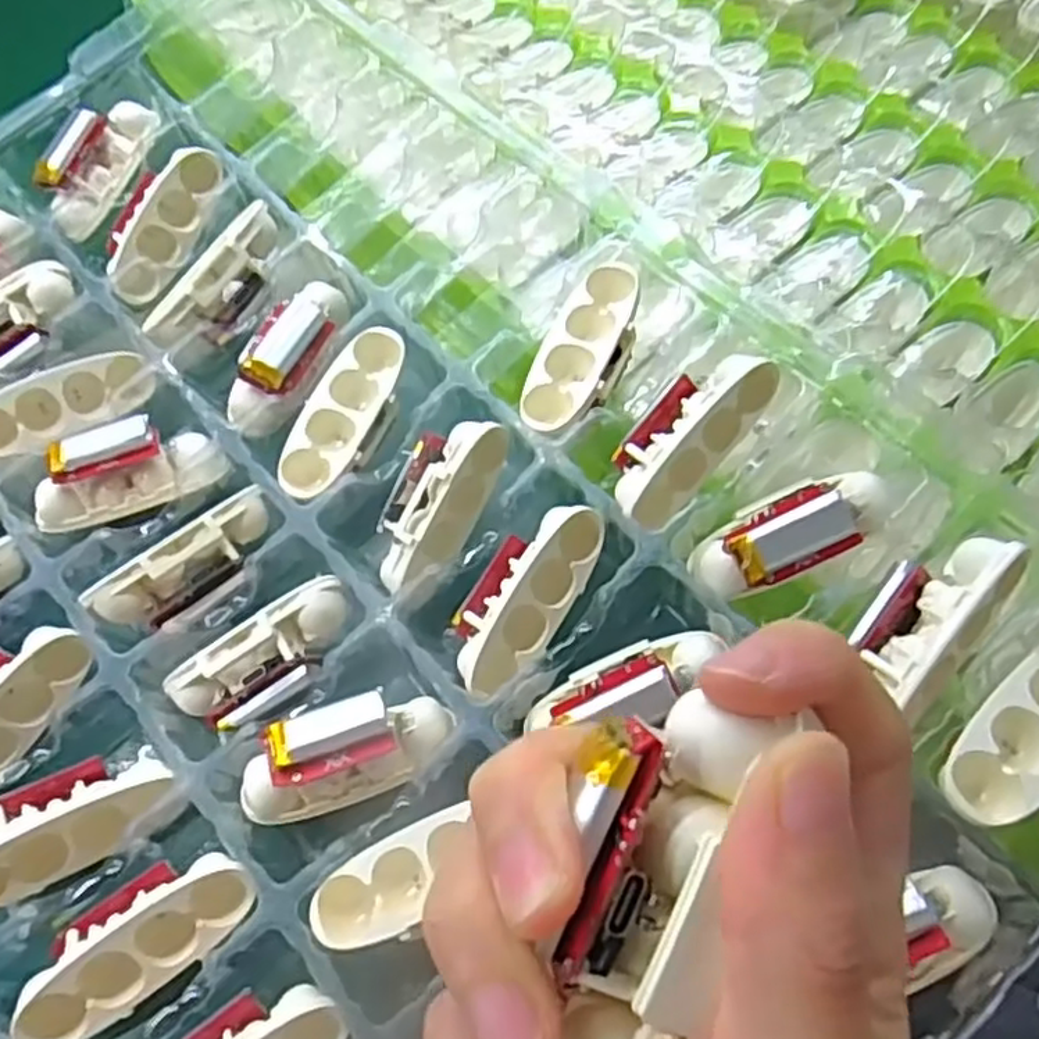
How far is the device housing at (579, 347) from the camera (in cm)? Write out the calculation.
Endpoints: (628, 265), (543, 434)
Physical size ≈ 6.3 cm
Size in the image = sqrt((628 - 543)^2 + (434 - 265)^2) = 189 px
Focal length ≈ 850 px
Distance from the camera = focal length * physical size / size in the image = 850 * 6.3 / 189 = 28.3 cm
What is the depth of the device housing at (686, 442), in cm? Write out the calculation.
Endpoints: (764, 357), (627, 517)
Physical size ≈ 6.7 cm
Size in the image = sqrt((764 - 627)^2 + (517 - 357)^2) = 211 px
Distance from the camera = focal length * physical size / size in the image = 850 * 6.7 / 211 = 27.0 cm
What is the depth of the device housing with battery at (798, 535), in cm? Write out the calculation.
Endpoints: (690, 572), (885, 489)
Physical size ≈ 6.1 cm
Size in the image = sqrt((885 - 690)^2 + (572 - 489)^2) = 212 px
Distance from the camera = focal length * physical size / size in the image = 850 * 6.1 / 212 = 24.5 cm
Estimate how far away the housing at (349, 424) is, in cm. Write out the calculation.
Endpoints: (393, 329), (296, 500)
Physical size ≈ 6.7 cm
Size in the image = sqrt((393 - 296)^2 + (500 - 329)^2) = 197 px
Distance from the camera = focal length * physical size / size in the image = 850 * 6.7 / 197 = 28.9 cm
